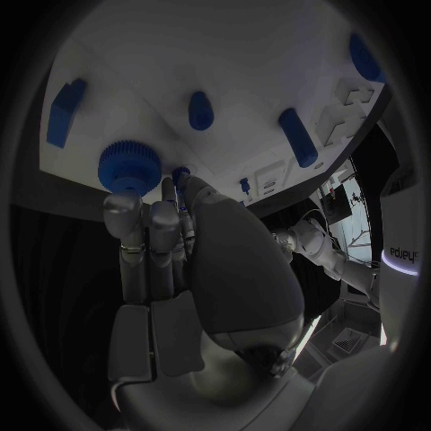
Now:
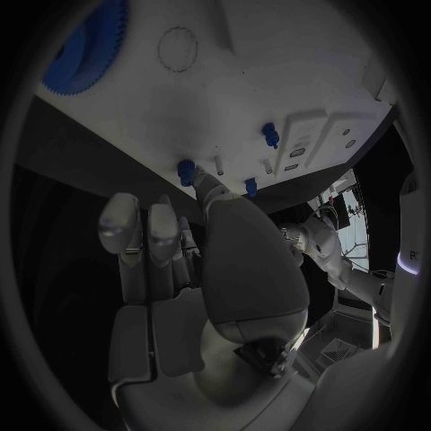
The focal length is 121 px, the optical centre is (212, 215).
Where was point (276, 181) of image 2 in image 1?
[262, 198]
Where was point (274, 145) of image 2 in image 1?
[246, 192]
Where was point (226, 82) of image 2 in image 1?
[212, 173]
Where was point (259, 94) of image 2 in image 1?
[232, 171]
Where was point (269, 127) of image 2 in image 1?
[243, 181]
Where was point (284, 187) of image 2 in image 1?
[271, 198]
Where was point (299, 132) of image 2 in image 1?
[265, 177]
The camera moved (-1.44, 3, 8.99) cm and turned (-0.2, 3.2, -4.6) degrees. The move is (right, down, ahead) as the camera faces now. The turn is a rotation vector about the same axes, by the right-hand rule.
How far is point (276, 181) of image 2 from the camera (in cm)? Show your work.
Match in image 1: (262, 198)
Lens distortion: too large to triangulate
Estimated depth ≈ 23.8 cm
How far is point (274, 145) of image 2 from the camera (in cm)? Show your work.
Match in image 1: (246, 192)
Lens distortion: too large to triangulate
Estimated depth ≈ 10.5 cm
